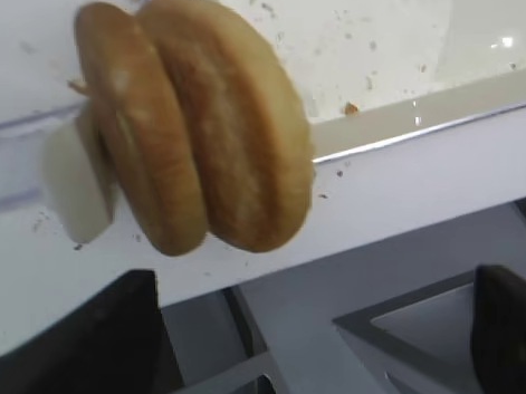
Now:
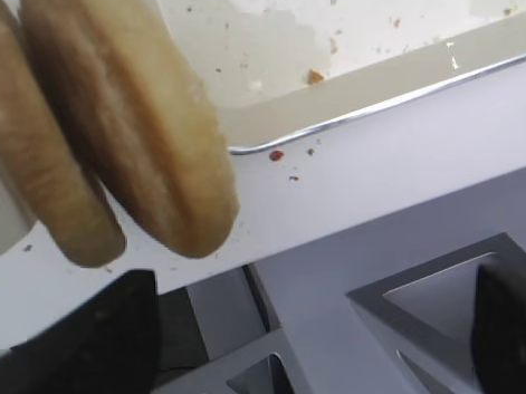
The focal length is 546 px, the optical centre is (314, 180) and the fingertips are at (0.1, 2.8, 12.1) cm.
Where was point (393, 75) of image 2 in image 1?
[419, 111]
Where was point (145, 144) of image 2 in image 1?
[248, 148]
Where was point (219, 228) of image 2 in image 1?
[298, 221]
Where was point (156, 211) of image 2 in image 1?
[238, 207]
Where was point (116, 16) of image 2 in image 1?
[246, 46]
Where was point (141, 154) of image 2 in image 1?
[240, 157]
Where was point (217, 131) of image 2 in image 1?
[309, 141]
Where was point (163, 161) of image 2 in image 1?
[264, 162]
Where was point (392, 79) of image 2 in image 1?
[419, 114]
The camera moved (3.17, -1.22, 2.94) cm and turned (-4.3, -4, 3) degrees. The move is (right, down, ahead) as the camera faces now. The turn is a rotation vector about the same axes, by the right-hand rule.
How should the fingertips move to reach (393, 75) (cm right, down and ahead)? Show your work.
Match in image 1: (419, 111)
Lens distortion: small
Without the rotation = (419, 111) rotated by (4.3, 4, -3) degrees = (456, 61)
Parallax in x = 456 - 393 = 63 px
Pixels from centre = 456 - 314 = 142 px
Depth = (focal length · move right - pixels from centre · move ahead) / parallax = (546 · 3.17 - 142 · 2.94) / 63 = (1730.82 - 417.48) / 63 = 1313.34 / 63 = 20.8 cm
Right of the camera = (x - centre x) · depth / focal length = (393 - 314) · 20.8 / 546 = 3.0 cm
Down from the camera = (y - centre y) · depth / focal length = (75 - 180) · 20.8 / 546 = -4.0 cm
From the fingertips = (right, down, depth) - fingertips = (3.0, -4.0, 20.8) - (0.1, 2.8, 12.1) = (2.9, -6.8, 8.7) cm
Would closing now pinch that exact spot? no
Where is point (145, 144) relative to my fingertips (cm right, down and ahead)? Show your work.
Match in image 1: (248, 148)
Lens distortion: small
Without the rotation = (248, 148) rotated by (4.3, 4, -3) degrees = (283, 109)
Parallax in x = 283 - 145 = 138 px
Pixels from centre = 283 - 314 = -31 px
Depth = (focal length · move right - pixels from centre · move ahead) / parallax = (546 · 3.17 - (-31) · 2.94) / 138 = (1730.82 - (-91.14)) / 138 = 1821.96 / 138 = 13.2 cm
Right of the camera = (x - centre x) · depth / focal length = (145 - 314) · 13.2 / 546 = -4.1 cm
Down from the camera = (y - centre y) · depth / focal length = (144 - 180) · 13.2 / 546 = -0.9 cm
From the fingertips = (right, down, depth) - fingertips = (-4.1, -0.9, 13.2) - (0.1, 2.8, 12.1) = (-4.2, -3.7, 1.1) cm
Would closing now pinch that exact spot? no
